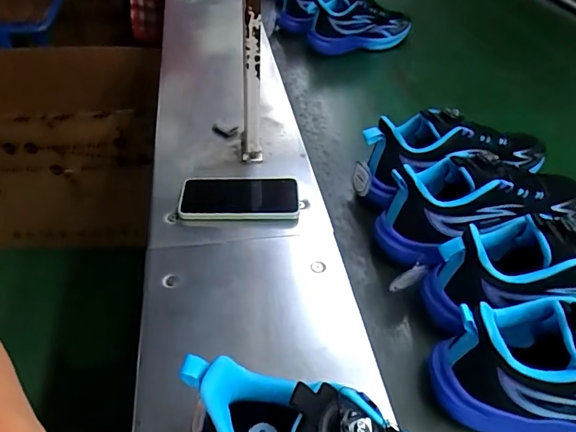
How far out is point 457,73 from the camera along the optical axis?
1.191m

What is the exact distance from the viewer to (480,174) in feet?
1.701

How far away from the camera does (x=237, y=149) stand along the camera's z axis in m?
0.698

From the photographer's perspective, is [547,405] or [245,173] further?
[245,173]

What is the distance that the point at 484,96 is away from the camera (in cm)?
127.7

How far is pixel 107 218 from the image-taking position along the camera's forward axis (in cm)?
135.0

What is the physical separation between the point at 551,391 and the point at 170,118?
62.1 cm

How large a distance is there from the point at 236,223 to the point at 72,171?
0.838m

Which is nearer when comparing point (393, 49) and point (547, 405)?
point (547, 405)

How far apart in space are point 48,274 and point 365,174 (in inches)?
39.95

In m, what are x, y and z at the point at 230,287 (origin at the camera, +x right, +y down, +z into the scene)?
(-0.067, 0.081, 0.511)

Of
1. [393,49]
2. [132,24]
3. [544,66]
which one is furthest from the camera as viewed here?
[132,24]

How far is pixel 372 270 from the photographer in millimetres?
574

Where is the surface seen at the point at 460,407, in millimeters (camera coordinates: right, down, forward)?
(153, 173, 436)

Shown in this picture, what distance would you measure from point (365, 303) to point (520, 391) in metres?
0.173

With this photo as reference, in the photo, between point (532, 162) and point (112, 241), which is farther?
point (112, 241)

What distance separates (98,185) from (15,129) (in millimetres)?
265

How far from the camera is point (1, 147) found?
1172 millimetres

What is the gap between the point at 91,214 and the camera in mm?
1347

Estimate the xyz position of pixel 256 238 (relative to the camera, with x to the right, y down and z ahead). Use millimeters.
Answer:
(-42, 30, 581)

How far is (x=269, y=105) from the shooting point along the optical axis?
0.792 m

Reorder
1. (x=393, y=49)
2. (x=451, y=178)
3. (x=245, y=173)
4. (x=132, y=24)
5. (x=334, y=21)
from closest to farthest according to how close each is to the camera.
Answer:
(x=451, y=178) → (x=245, y=173) → (x=334, y=21) → (x=393, y=49) → (x=132, y=24)

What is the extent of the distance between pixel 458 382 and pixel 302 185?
315 millimetres
